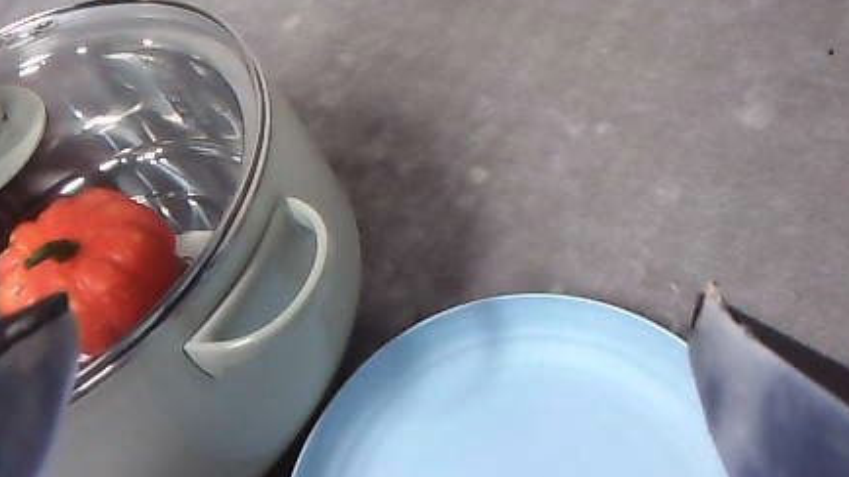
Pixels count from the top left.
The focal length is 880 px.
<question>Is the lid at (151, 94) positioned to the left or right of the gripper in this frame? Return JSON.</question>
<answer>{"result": "left"}</answer>
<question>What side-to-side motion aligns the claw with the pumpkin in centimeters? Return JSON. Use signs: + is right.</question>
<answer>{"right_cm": -12.6}</answer>
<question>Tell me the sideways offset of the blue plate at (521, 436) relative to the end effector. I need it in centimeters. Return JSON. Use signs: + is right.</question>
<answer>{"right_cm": 1.3}</answer>
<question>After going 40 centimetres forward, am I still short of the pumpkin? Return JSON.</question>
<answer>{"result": false}</answer>
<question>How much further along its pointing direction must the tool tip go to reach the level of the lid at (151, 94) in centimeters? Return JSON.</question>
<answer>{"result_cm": 33.3}</answer>
